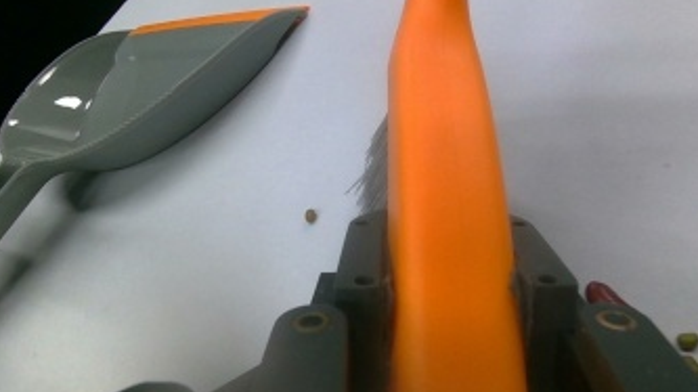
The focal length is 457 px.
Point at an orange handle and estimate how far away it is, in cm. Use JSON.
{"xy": [443, 160], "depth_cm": 8.4}
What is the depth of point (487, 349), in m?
0.072
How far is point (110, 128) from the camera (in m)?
0.288
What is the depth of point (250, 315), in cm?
16.5
